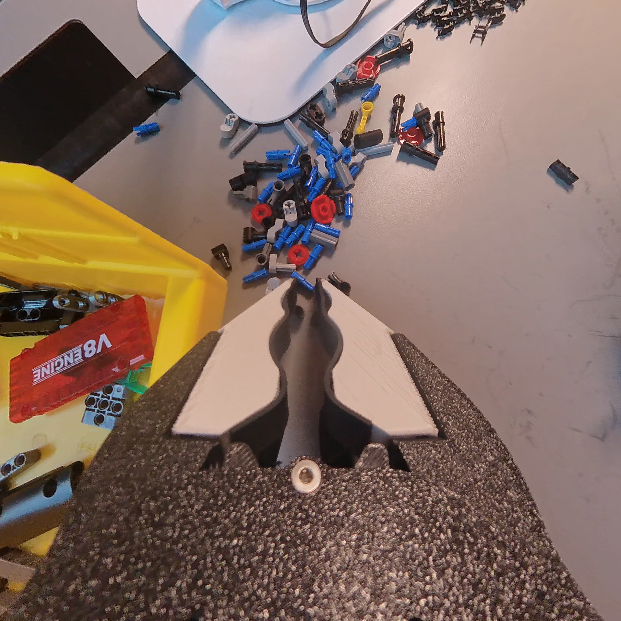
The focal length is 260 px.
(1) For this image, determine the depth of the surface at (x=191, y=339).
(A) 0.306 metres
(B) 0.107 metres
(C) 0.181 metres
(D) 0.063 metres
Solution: (B)
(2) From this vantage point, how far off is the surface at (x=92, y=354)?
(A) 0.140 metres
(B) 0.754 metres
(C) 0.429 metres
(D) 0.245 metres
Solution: (A)
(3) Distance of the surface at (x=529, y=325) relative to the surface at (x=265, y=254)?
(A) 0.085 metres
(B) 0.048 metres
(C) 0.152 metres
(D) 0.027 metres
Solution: (C)
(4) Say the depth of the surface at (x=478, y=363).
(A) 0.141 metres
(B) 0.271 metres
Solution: (A)
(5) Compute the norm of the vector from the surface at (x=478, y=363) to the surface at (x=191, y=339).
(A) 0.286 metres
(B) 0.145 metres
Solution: (B)
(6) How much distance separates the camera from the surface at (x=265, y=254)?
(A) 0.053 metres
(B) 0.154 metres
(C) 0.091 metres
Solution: (B)
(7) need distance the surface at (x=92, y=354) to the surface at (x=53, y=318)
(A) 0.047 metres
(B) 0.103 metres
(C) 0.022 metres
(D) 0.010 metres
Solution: (A)
